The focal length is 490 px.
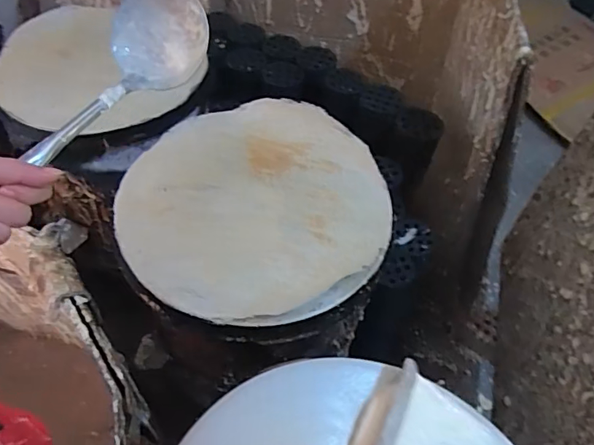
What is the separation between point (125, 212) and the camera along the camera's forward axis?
664 millimetres

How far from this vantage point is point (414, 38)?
1587 mm

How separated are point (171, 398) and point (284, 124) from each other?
2.761 feet

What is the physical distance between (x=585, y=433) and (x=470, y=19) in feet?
2.88

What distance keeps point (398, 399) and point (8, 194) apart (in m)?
0.41

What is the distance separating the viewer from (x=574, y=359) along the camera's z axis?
3.140 feet

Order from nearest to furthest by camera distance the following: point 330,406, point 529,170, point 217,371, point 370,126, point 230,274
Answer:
1. point 330,406
2. point 230,274
3. point 217,371
4. point 370,126
5. point 529,170

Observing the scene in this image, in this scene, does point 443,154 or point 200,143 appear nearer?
point 200,143

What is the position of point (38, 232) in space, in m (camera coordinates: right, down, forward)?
(-0.412, 0.016, 0.741)

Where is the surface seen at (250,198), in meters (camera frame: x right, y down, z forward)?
(-0.069, -0.035, 0.695)

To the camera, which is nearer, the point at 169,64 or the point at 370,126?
the point at 169,64

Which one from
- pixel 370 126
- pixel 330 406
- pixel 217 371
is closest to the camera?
pixel 330 406

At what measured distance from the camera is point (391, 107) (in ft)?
3.65

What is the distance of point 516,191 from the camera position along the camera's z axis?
6.948 ft

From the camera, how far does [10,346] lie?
1.45 m

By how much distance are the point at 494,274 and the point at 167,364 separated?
1260 millimetres

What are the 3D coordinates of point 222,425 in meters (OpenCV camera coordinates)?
(-0.079, 0.208, 0.503)

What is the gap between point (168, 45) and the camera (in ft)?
1.50

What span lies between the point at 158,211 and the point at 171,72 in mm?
261

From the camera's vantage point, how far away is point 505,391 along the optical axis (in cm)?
124.2

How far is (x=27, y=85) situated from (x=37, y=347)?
94.8 centimetres

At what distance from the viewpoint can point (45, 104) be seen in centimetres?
80.9

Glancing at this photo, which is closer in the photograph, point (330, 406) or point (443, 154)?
point (330, 406)
